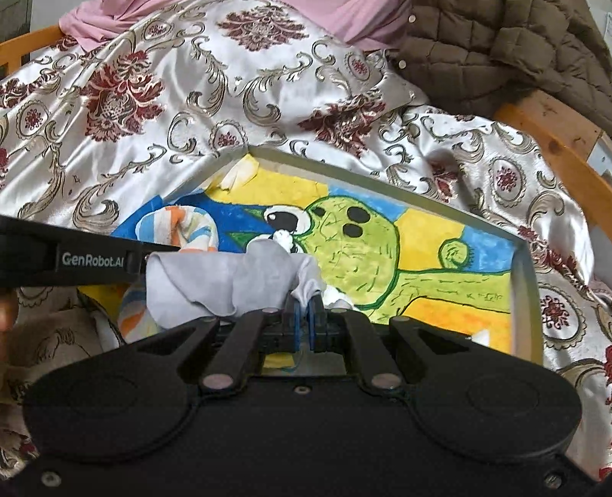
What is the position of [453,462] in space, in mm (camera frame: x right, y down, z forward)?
(25, 39, 36)

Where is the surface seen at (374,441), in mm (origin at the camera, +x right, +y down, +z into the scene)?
(12, 36, 43)

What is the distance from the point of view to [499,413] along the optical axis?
0.140 ft

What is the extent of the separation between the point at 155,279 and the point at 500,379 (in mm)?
151

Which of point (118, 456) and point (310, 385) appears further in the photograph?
point (310, 385)

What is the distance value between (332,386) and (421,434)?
0.023 metres

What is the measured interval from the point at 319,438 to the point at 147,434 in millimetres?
33

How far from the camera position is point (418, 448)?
4.0 cm

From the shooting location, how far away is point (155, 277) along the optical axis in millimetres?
133

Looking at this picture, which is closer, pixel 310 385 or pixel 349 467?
pixel 349 467

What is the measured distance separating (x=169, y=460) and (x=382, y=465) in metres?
0.038

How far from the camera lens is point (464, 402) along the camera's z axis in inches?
1.85

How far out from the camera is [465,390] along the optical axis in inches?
1.93

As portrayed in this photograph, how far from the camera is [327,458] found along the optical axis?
0.040 m

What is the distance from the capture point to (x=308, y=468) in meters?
0.038

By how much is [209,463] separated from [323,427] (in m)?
0.022

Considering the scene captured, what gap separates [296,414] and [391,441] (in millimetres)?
19

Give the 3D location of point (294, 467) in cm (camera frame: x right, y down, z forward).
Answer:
(-0.3, 3.7, 3.8)

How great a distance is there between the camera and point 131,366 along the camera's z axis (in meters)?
0.056

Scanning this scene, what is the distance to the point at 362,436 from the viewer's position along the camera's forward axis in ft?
0.145
